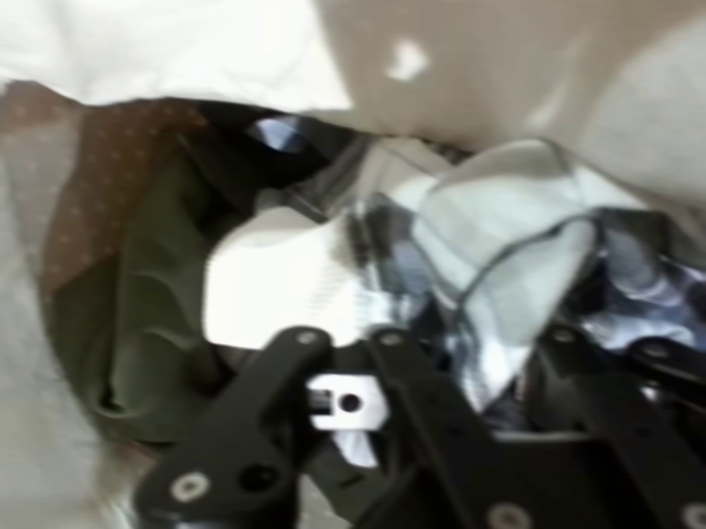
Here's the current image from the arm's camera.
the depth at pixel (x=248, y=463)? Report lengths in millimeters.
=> 89mm
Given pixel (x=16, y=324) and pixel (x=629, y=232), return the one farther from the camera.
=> pixel (x=16, y=324)
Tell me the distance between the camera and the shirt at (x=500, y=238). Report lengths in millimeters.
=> 132mm
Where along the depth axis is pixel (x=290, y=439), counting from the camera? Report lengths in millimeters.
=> 95mm
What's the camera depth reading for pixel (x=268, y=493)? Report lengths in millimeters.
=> 85mm
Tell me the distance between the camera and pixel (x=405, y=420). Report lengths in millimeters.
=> 98mm
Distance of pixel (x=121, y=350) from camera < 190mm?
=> nope
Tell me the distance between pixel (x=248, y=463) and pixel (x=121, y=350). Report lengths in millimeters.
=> 175mm
